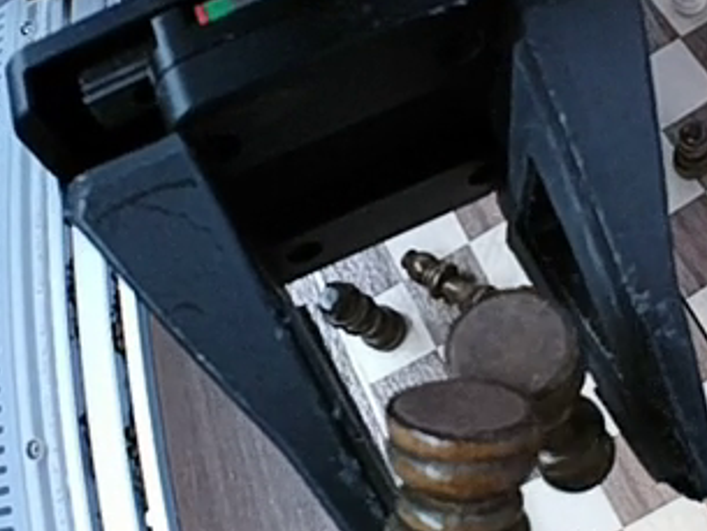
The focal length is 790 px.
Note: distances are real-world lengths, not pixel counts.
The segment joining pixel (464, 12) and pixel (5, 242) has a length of 0.396 meters.
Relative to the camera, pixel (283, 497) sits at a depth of 0.331 meters.
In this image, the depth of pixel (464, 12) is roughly 0.107 meters.
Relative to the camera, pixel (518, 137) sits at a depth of 0.121 meters.
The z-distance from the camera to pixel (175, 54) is 0.109 meters.
